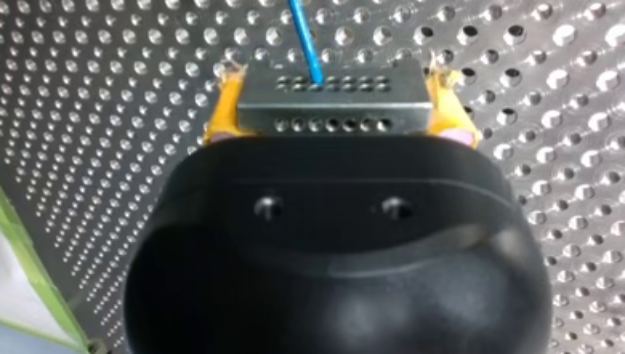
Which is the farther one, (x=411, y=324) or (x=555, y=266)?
(x=555, y=266)

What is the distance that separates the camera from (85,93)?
13.71 inches

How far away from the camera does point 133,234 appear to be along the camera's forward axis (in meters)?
0.426

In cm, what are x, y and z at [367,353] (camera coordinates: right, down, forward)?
(0.8, 2.4, 6.6)

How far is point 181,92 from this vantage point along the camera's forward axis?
0.308 meters

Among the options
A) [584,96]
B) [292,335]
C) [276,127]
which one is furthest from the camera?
[584,96]

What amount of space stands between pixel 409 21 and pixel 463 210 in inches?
6.86

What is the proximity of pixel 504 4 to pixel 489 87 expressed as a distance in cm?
3.9

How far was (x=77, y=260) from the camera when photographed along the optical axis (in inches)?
19.35

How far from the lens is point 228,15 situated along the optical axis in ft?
0.868

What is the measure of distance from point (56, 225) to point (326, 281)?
1.549ft

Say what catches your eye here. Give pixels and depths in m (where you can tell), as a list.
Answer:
- metal connector [334, 92]: 0.122 m
- blue cable [305, 29]

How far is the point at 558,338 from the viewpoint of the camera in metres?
0.305

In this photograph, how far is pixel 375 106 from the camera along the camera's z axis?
0.117 m

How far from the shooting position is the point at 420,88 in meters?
0.122

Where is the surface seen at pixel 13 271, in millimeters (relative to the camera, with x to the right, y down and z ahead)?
(-353, 112, 571)

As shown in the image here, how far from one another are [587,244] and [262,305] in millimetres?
249

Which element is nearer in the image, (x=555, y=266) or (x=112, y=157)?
(x=555, y=266)
